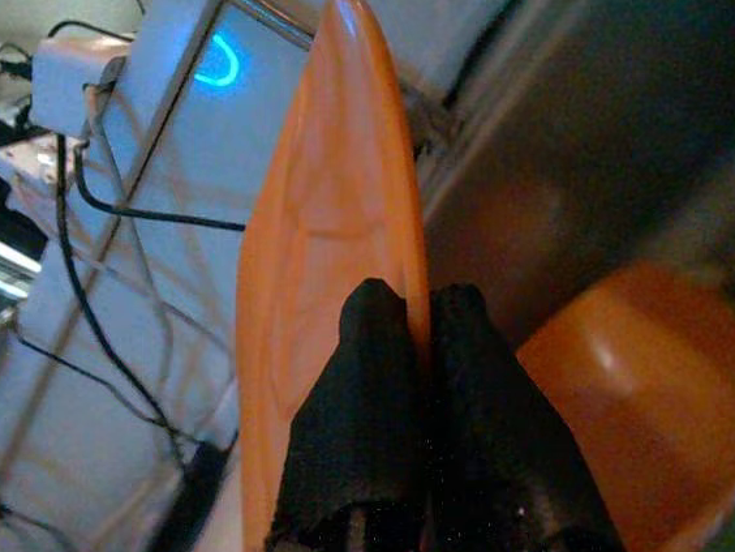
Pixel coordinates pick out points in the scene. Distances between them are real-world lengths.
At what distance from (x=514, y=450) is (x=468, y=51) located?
42.0 centimetres

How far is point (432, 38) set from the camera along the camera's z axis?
1.387 ft

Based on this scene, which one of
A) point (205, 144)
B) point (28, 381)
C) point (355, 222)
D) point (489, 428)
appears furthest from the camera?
point (28, 381)

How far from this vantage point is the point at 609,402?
316mm

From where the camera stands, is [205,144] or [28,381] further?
[28,381]

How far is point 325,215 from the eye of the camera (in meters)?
0.158

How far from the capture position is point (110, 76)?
1.281ft

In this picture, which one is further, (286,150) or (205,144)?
(205,144)

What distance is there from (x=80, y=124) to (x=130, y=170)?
52mm

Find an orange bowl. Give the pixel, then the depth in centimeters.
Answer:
(649, 415), 28.6 centimeters

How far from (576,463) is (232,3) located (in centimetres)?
38.3

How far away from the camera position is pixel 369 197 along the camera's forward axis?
0.116m

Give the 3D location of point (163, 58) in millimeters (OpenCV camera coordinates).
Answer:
(-155, -166, 397)

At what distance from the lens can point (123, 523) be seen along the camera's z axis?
608mm

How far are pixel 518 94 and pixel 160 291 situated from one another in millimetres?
353

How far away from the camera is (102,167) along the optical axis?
42.5 centimetres

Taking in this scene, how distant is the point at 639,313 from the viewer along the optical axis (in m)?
0.321

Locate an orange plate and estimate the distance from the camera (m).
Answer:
[325, 299], 0.152 m

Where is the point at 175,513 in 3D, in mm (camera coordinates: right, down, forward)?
(-194, 240, 536)
